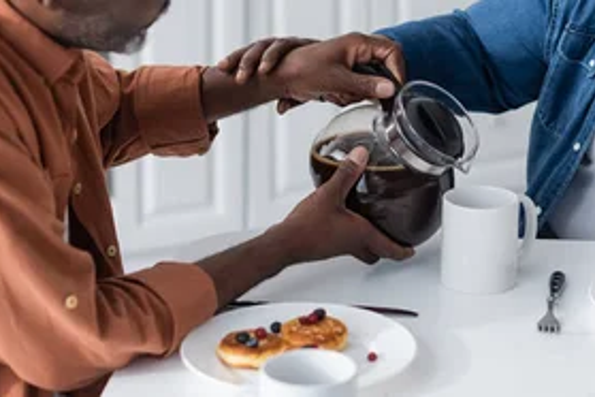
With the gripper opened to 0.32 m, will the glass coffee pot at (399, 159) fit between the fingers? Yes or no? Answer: Yes
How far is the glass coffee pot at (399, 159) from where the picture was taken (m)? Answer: 2.8 m
